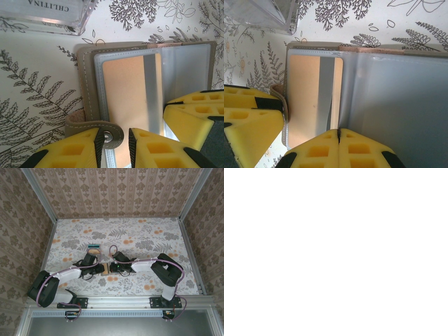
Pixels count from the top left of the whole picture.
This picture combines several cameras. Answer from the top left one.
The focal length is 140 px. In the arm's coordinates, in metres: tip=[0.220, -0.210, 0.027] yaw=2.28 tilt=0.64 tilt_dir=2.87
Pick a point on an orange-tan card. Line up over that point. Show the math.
Orange-tan card: pixel (122, 105)
Going straight down, the gripper lands at: (115, 134)
Error right in the picture: about 0.009 m
Error up in the picture: about 0.018 m
Picture right, in the arm's axes = (cos(yaw), sin(yaw)) = (cos(2.28), sin(2.28)) = (-0.651, 0.759)
Picture up, in the arm's axes = (-sin(yaw), cos(yaw)) = (-0.759, -0.651)
Move = error right * picture right + error up * picture up = 0.009 * (-0.651, 0.759) + 0.018 * (-0.759, -0.651) = (-0.020, -0.005) m
Goal = tip + move = (0.220, -0.210) + (-0.020, -0.005) = (0.200, -0.215) m
Length of the move = sqrt((-0.020)^2 + (-0.005)^2) = 0.021 m
Lined up already (within 0.02 m)? 0.021 >= 0.02, so no
